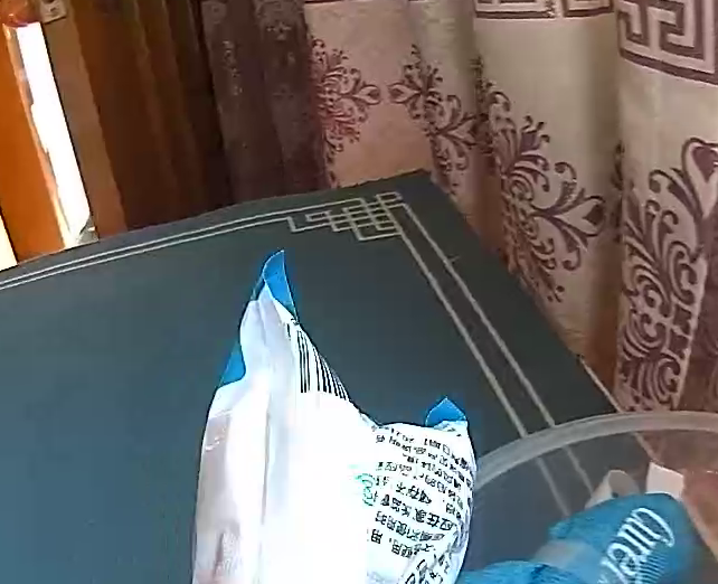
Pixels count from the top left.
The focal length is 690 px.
From the camera, how far is the surface at (596, 496)?
22.3 centimeters
Please report the distance between the lens and the surface at (257, 332).
12.3 centimeters
Estimate depth: the surface at (73, 524).
25.9 centimeters
Estimate how far from the lens the surface at (111, 137) is.
62.5 centimeters
what depth is the surface at (412, 233) at
45.6 centimeters
How far do you reckon the surface at (111, 137) is from the surface at (596, 496)?
55.9 centimeters
distance camera the surface at (460, 374)
32.0 centimeters
What's the camera depth reading for the surface at (464, 204)?
48.8 centimeters
